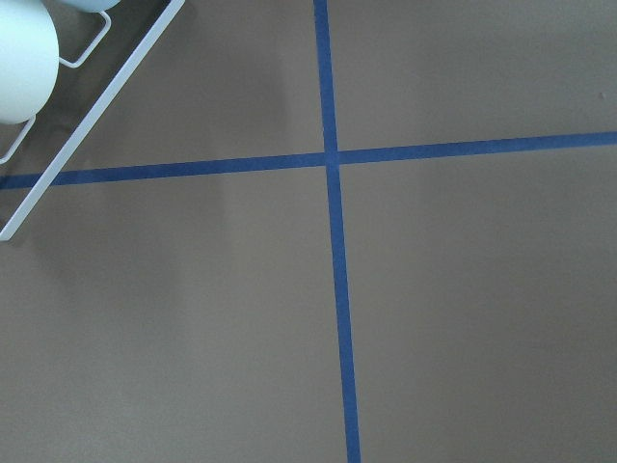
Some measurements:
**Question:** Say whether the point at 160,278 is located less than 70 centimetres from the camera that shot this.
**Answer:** yes

